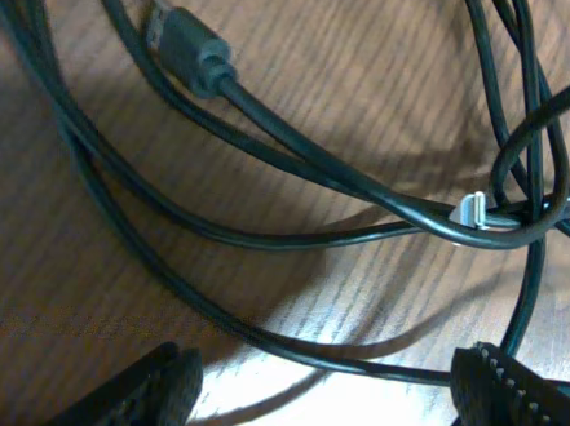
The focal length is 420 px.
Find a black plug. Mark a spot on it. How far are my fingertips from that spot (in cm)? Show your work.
Where the fingertips would meet: at (324, 367), depth ≈ 9.5 cm
Black plug: at (191, 50), depth ≈ 10.7 cm
Ahead = object depth - fingertip depth = 10.7 - 9.5 = 1.2 cm
Right of the fingertips ≈ -3.4 cm
Down from the fingertips ≈ -7.7 cm
Straight-line distance = √(ahead² + right² + down²) = √(1.2² + (-3.4)² + (-7.7)²) = 8.5 cm
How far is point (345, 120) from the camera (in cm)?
13.6
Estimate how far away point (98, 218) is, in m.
0.11
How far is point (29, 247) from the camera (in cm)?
10.3
